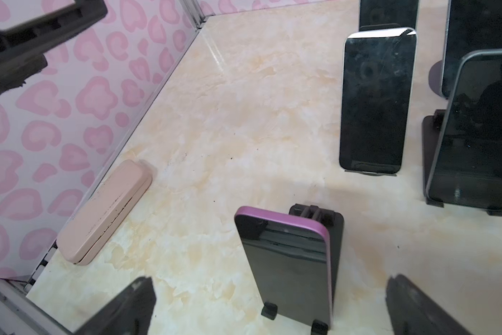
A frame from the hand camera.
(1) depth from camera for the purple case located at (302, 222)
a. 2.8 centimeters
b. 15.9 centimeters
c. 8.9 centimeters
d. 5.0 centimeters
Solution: b. 15.9 centimeters
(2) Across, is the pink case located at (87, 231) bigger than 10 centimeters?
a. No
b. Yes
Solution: a. No
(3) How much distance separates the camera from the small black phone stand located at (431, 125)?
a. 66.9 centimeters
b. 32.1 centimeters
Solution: b. 32.1 centimeters
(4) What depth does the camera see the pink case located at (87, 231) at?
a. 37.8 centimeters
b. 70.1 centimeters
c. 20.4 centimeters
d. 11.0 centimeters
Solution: a. 37.8 centimeters
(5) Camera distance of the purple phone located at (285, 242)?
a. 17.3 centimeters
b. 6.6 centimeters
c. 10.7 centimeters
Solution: a. 17.3 centimeters
